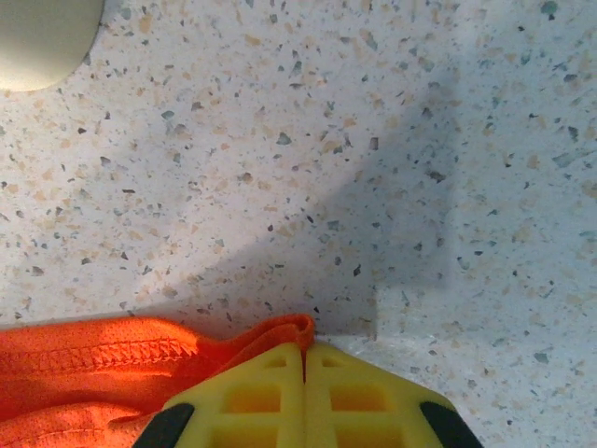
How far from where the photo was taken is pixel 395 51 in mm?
91

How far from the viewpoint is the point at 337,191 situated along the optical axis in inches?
3.82

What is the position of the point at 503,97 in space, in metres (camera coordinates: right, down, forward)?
(0.051, -0.033, 0.090)

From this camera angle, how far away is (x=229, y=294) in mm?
104

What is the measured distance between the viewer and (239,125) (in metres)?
0.096

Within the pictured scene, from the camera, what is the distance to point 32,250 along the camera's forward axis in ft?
0.349

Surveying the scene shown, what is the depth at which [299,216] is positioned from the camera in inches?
3.89

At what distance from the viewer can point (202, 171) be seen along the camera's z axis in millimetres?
99

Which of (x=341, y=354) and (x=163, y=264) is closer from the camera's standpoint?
(x=341, y=354)

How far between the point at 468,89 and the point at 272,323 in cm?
8.0

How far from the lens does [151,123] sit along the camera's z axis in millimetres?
98

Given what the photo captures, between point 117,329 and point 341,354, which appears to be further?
point 117,329

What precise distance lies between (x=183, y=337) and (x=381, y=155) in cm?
7.4

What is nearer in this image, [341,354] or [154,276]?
[341,354]

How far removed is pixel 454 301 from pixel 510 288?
1.5 cm

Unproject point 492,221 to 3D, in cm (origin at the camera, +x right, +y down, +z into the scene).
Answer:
(5.1, -0.2, 9.5)

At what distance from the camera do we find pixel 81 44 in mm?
92

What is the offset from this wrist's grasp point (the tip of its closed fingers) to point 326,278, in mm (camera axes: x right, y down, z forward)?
(6, -21, 8)

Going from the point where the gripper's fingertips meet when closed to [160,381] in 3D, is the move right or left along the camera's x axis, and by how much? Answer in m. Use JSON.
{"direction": "left", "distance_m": 0.042}

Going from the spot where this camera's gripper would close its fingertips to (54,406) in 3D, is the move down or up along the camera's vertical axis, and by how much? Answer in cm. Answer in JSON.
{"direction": "down", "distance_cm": 1.9}

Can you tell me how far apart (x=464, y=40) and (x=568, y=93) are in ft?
0.095

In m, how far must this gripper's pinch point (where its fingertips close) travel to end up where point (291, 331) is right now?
0.009

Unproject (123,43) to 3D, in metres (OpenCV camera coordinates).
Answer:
(-0.046, -0.049, 0.095)

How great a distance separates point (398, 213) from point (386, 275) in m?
0.017

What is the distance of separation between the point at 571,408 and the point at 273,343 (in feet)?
0.281
